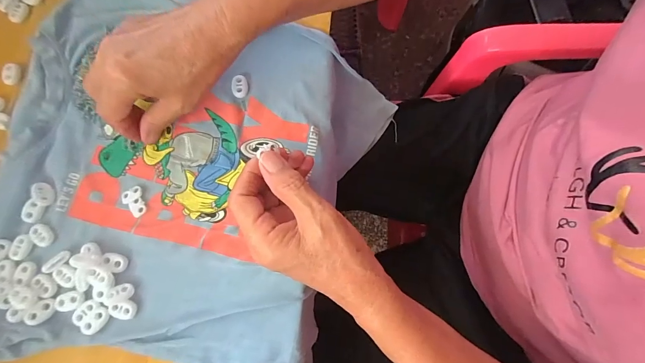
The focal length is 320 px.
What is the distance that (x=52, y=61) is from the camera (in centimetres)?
31.4

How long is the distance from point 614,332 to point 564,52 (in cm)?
32.0

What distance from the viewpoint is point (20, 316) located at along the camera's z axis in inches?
10.30

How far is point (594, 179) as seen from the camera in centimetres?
20.7

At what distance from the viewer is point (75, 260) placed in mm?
261

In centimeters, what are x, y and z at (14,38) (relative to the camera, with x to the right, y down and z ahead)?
(-31.6, -14.6, 33.0)

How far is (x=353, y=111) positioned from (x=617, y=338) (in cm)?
27.1

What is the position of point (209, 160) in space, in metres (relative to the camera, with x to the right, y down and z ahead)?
(-0.104, -0.019, 0.299)

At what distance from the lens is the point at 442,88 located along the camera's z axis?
18.35 inches

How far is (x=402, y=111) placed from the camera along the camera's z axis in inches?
14.81

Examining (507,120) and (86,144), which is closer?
(86,144)

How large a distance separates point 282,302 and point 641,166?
0.844ft

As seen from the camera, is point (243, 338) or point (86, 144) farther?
point (86, 144)

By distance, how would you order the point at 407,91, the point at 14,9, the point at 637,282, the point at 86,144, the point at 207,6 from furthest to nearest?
the point at 407,91
the point at 14,9
the point at 86,144
the point at 207,6
the point at 637,282

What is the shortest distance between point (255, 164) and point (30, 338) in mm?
233

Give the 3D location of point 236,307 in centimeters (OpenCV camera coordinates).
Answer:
(-7.1, 10.4, 26.6)

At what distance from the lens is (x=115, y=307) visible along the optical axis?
0.265 metres

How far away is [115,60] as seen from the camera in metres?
0.229

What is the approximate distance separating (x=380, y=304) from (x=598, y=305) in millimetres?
138

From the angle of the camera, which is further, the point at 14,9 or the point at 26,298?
the point at 14,9

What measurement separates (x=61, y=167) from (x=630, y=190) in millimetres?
432

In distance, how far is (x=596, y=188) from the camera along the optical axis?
0.677 feet

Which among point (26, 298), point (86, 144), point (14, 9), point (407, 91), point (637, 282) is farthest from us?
point (407, 91)
